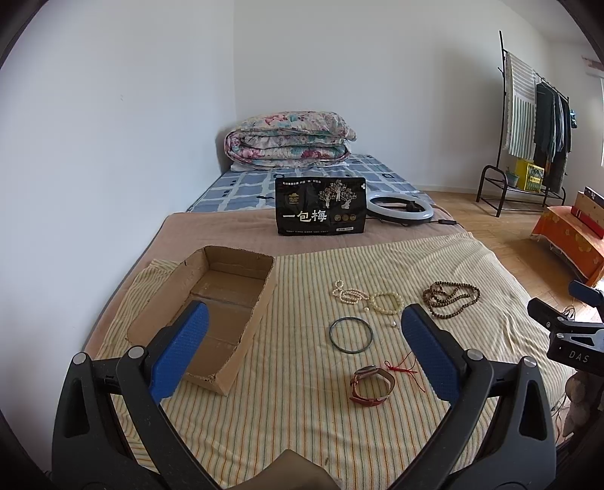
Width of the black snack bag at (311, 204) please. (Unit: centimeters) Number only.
14.8
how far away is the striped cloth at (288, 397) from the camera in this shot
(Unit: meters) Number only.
0.255
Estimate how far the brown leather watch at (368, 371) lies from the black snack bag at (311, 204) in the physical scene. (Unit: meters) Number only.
0.423
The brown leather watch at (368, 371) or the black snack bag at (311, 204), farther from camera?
black snack bag
